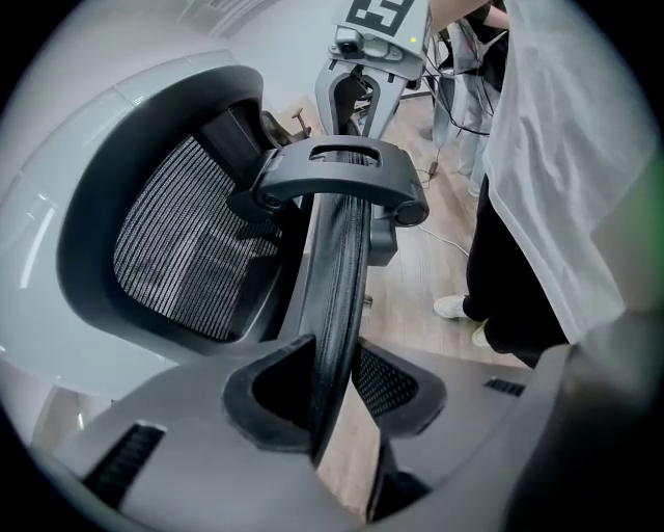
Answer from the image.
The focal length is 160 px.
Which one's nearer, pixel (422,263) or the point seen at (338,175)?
point seen at (338,175)
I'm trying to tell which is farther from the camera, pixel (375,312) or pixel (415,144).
pixel (415,144)
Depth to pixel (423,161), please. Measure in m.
1.136
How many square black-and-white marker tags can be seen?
Just one.
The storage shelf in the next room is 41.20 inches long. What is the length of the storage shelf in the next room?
41.20 inches
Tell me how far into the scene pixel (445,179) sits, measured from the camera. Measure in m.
0.975
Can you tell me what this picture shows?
A wide-angle view from a gripper shows a dark mesh-backed office chair, another gripper with a black-and-white marker at the top, and a person in a loose white top standing on a wood-look floor.
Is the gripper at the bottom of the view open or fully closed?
It is partly open, with a long black piece between its fingers.
